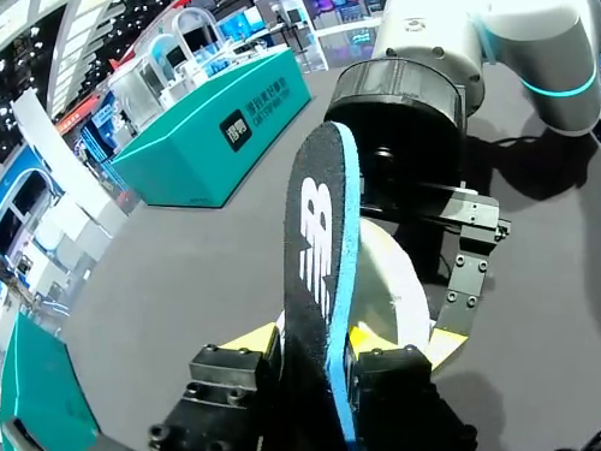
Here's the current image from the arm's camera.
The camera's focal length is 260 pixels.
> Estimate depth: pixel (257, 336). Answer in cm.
10.1 cm or so.
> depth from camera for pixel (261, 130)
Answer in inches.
About 17.0 in from the camera.
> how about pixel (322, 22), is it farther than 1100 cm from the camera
nope
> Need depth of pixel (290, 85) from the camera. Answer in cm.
About 48.3 cm.
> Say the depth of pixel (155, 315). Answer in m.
Approximately 0.286 m.
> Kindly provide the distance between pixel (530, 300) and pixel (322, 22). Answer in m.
About 6.153 m apart.
